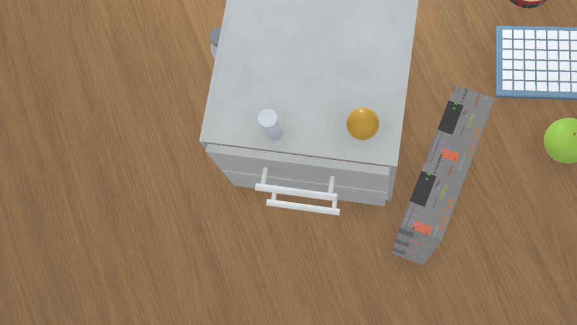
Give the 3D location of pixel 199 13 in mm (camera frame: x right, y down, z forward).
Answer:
(-167, -278, 1302)

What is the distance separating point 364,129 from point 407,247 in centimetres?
21.3

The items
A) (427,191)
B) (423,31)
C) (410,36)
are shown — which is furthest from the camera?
(423,31)

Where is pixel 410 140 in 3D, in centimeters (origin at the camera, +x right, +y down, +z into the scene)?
(21.1, -3.7, 119.9)

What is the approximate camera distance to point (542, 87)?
46.46 inches

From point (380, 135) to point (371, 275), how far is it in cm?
29.9

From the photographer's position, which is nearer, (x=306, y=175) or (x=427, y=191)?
(x=427, y=191)

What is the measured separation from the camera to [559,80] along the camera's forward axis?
1.183 meters

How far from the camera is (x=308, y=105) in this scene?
97.5 centimetres

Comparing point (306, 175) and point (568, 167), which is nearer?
point (306, 175)

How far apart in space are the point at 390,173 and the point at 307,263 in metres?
0.223

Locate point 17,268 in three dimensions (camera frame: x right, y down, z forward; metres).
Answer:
(-0.475, 0.186, 1.219)

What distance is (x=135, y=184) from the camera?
4.046 ft

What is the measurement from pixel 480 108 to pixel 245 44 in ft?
1.133

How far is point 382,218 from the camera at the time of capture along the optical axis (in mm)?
1172

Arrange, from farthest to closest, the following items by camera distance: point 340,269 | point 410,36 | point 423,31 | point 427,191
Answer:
point 423,31 > point 340,269 > point 410,36 > point 427,191

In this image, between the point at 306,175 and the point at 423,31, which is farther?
the point at 423,31

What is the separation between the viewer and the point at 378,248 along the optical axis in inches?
45.68

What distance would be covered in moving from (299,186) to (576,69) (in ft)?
1.691

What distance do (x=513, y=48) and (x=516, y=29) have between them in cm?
3.3

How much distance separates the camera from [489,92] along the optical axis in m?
1.205

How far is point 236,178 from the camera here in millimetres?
1137

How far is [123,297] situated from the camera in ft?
3.892
